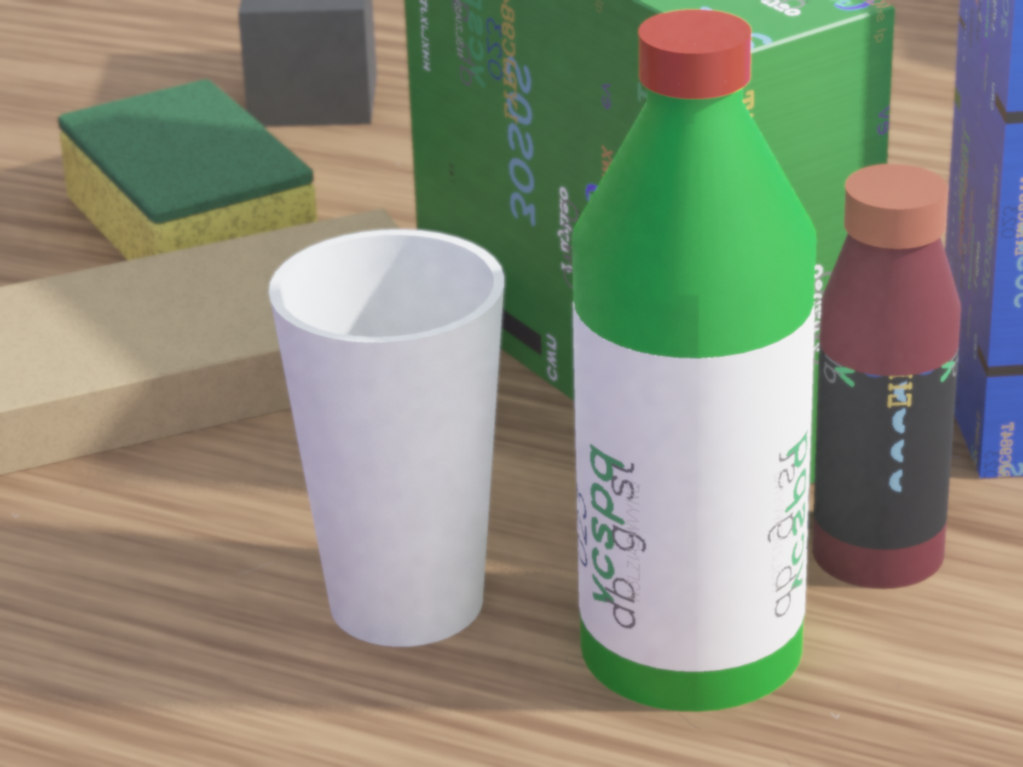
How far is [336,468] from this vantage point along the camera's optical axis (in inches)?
30.13

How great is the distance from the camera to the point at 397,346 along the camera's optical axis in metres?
0.73

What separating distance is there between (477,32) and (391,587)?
0.705 ft

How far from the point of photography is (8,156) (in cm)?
111.0

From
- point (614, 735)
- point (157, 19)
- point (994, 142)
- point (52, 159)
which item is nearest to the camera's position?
point (614, 735)

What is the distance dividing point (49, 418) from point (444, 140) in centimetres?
17.5

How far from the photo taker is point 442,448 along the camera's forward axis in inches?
29.93

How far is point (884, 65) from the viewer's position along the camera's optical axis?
0.81 m

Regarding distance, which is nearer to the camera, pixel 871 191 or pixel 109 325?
pixel 871 191

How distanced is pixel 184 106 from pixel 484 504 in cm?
33.1

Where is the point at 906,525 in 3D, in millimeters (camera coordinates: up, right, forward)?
(-44, 122, 806)

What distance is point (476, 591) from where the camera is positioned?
805mm

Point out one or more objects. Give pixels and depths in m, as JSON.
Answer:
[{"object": "sponge", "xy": [181, 171], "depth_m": 1.006}, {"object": "bottle", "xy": [887, 384], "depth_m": 0.780}]

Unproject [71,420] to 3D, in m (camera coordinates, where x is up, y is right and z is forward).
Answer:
(-0.013, -0.151, 0.891)

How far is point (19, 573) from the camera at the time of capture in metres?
0.84

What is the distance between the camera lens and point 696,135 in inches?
27.30

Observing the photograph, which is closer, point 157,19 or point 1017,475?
point 1017,475

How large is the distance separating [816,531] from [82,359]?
10.42 inches
